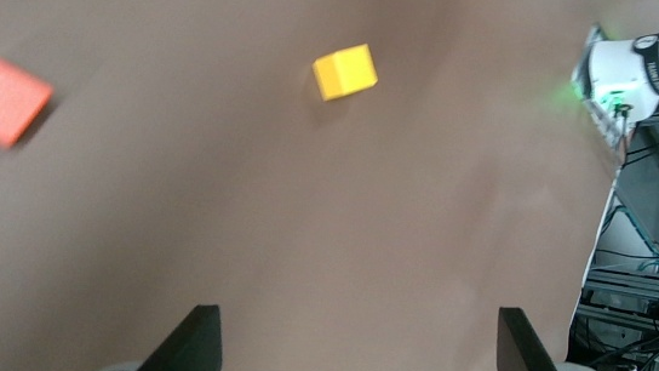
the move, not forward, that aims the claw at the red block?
left 11.0in, then up 3.1in
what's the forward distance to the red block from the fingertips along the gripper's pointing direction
8.4in
